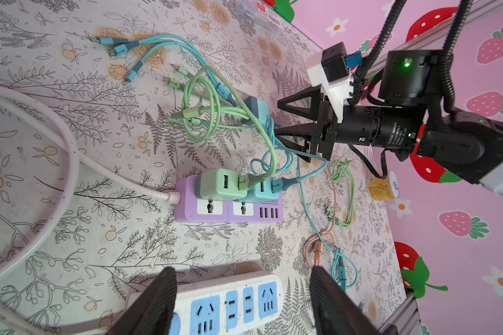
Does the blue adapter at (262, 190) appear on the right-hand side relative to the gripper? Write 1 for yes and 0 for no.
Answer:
1
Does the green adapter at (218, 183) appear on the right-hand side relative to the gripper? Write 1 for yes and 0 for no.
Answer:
0
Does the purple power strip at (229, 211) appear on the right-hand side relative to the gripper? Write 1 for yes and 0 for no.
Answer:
0
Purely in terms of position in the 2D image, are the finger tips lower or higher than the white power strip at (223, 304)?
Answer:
In the 2D image, the finger tips appear higher than the white power strip at (223, 304).
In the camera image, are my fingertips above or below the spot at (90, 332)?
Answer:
In the camera image, the fingertips are above the spot at (90, 332).
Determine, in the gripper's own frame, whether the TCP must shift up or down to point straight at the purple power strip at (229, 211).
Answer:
Go down.
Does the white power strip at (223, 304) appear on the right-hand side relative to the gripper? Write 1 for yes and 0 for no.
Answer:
0
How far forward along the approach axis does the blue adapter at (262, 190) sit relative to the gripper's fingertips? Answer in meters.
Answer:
About 0.137 meters.
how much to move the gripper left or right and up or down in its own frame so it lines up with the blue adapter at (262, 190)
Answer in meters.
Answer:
To line the gripper up with the blue adapter at (262, 190) in its own frame, it should move 0.023 meters to the right and 0.051 meters down.
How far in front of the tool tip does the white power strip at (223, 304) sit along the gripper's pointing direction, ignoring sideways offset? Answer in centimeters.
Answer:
It's 7.6 centimeters.
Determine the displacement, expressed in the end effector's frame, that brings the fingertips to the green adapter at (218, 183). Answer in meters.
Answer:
The gripper should go 0.024 meters to the left, 0.025 meters down and 0.111 meters forward.
